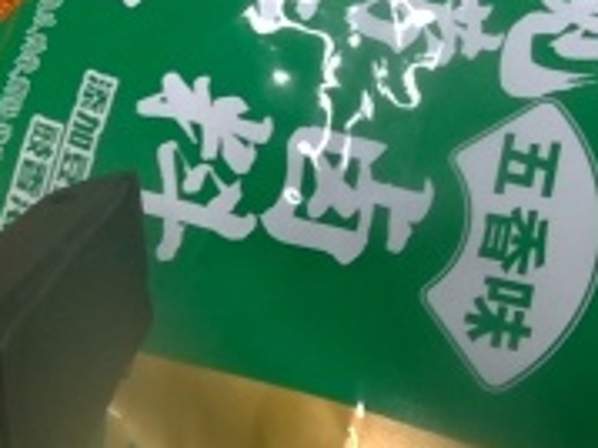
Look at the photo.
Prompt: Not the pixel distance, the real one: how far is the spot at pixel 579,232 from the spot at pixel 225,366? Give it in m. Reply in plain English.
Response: I'd say 0.056 meters.

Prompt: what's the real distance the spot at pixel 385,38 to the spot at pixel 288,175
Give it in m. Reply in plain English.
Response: It comes to 0.026 meters.

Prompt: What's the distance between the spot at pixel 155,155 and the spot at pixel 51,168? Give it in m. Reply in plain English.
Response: Somewhere around 0.019 meters.

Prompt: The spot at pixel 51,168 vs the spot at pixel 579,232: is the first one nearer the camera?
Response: No

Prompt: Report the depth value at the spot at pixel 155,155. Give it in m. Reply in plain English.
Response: I'd say 0.120 meters.

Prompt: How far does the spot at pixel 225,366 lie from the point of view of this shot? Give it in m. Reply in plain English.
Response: Around 0.114 meters.

